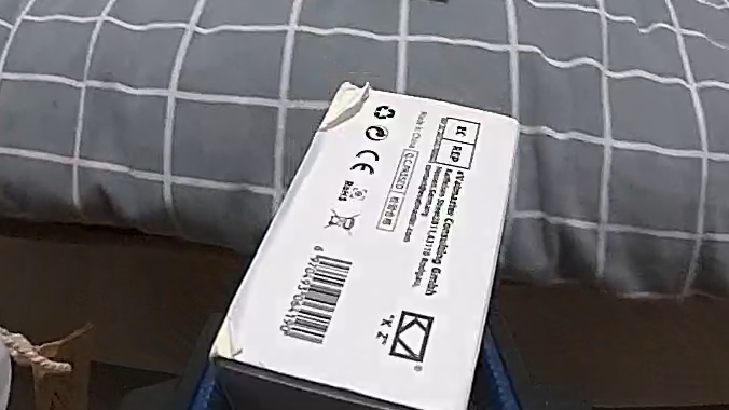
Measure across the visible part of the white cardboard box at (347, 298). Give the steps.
True size ≈ 3.9 cm
Edges: (246, 275), (482, 329)
Size in pixels = √((482 - 246)² + (329 - 275)²) = 242 px
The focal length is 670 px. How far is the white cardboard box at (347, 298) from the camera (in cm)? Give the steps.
Distance from the camera = focal length · true size / size in pixels = 670 · 3.9 / 242 = 10.8 cm
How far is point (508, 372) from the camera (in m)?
0.098
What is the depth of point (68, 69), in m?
0.291
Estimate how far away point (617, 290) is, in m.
0.291
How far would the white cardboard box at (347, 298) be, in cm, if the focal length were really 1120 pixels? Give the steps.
Distance from the camera = focal length · true size / size in pixels = 1120 · 3.9 / 242 = 18.0 cm
